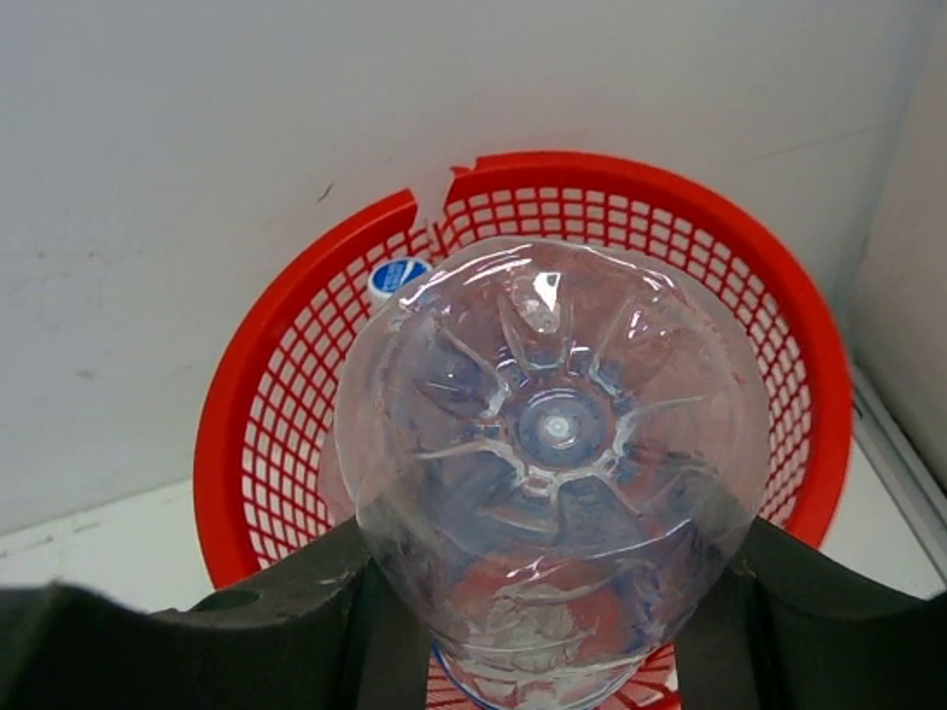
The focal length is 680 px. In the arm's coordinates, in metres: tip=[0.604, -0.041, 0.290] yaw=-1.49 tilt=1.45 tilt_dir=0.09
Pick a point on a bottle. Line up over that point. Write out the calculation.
Bottle: pixel (550, 420)
Spot straight below the gripper: (552, 472)
Error right in the image ≈ 0.004 m
Error up in the image ≈ -0.014 m (as if seen from straight overhead; perspective puts the point's pixel above the landing spot)
Image right, in the arm's axes = (cos(yaw), sin(yaw)) = (cos(-1.49), sin(-1.49)) = (0.081, -0.997)
Image up, in the arm's axes = (-sin(yaw), cos(yaw)) = (0.997, 0.081)
Move = error right · image right + error up · image up = 0.004 · (0.081, -0.997) + (-0.014) · (0.997, 0.081) = (-0.014, -0.005) m
Target = tip + move = (0.604, -0.041) + (-0.014, -0.005) = (0.590, -0.046) m
Length of the move = √((-0.014)² + (-0.005)²) = 0.015 m
Already lined up (within 0.02 m)? 0.015 < 0.02, so yes
